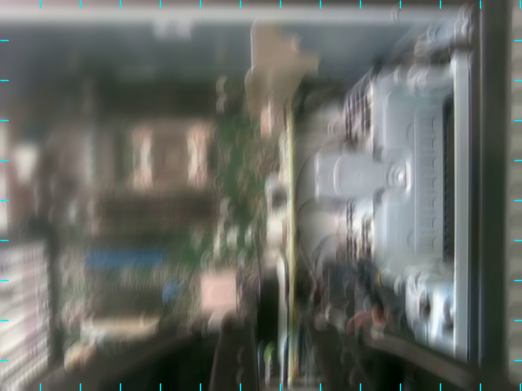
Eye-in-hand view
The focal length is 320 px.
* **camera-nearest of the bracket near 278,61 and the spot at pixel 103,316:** The bracket near 278,61.
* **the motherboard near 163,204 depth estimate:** 37.0 centimetres.
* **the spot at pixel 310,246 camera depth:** 39.3 centimetres.
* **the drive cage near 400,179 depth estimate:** 30.2 centimetres.
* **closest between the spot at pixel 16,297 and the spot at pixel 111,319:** The spot at pixel 16,297.
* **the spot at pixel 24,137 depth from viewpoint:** 35.3 centimetres.
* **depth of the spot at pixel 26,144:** 35.3 centimetres.
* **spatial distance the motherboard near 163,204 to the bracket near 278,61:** 27.6 centimetres.
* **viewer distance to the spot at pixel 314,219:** 39.2 centimetres.
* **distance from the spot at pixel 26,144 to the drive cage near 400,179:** 39.7 centimetres.
